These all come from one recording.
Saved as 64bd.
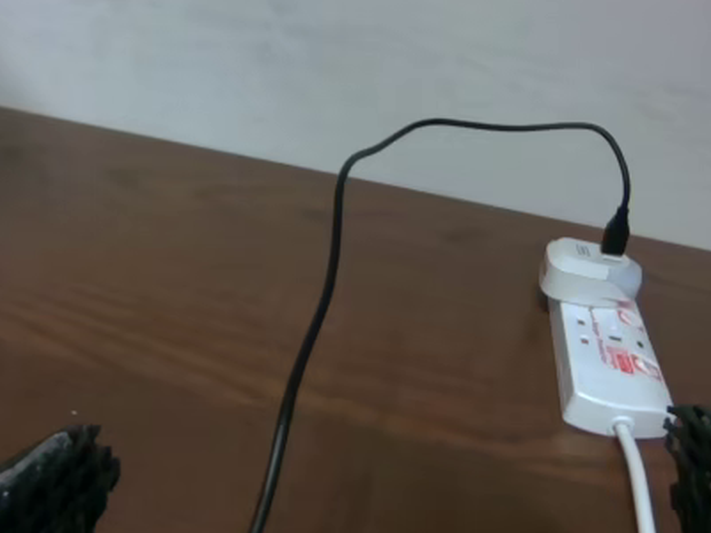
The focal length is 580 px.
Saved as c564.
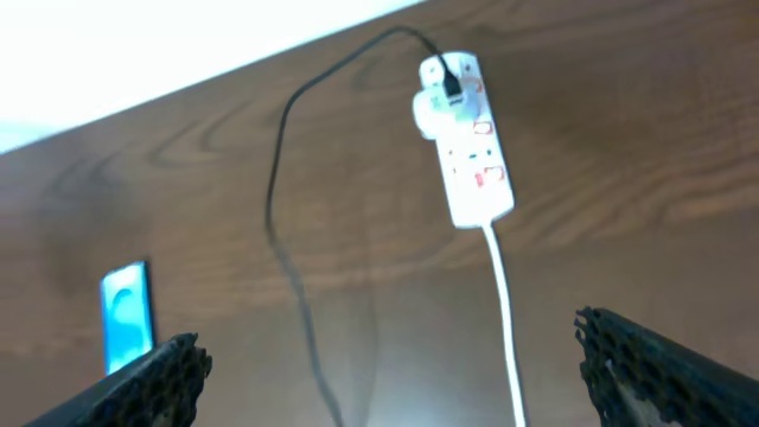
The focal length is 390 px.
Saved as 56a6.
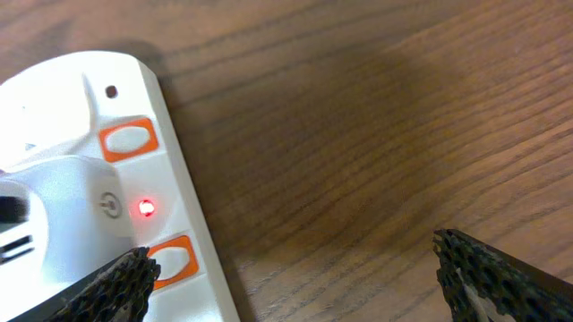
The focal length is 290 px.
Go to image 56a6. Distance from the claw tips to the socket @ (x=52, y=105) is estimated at 11.7 cm.
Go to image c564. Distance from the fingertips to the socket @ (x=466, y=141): 35.8 cm.
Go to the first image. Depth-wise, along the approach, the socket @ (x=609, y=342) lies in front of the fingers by 25.2 cm.
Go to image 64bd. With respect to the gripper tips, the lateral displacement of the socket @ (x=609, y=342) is 15.4 cm right.
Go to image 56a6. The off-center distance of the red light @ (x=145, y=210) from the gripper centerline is 5.6 cm left.
